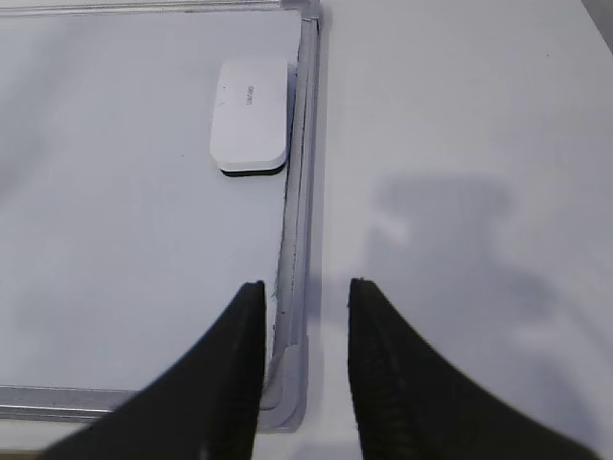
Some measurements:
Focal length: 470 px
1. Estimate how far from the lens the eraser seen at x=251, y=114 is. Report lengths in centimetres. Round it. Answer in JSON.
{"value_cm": 40}
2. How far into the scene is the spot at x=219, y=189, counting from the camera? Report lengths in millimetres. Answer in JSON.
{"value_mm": 382}
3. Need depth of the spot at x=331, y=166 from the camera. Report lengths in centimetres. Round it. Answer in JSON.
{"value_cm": 40}
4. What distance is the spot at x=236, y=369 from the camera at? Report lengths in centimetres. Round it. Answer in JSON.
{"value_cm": 8}
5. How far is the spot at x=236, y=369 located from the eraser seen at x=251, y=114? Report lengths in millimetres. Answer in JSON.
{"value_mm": 345}
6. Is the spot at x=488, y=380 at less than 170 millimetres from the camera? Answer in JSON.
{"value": false}
